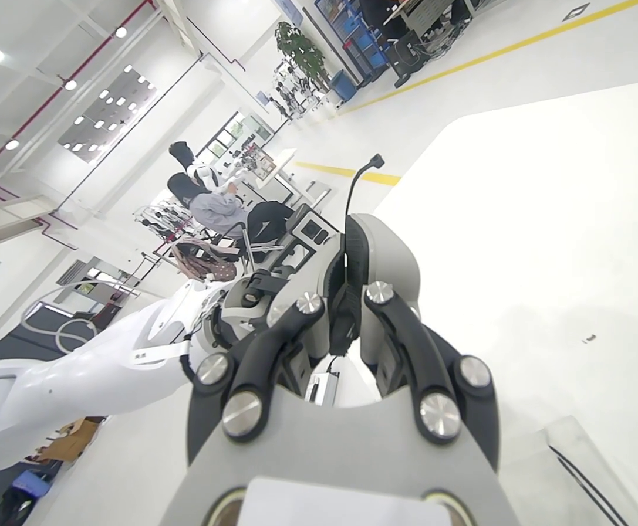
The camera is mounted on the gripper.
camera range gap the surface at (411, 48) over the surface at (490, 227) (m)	2.62
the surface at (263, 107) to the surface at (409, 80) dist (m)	3.45
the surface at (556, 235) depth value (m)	0.29
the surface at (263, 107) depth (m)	5.40
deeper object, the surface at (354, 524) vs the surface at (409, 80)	surface at (409, 80)
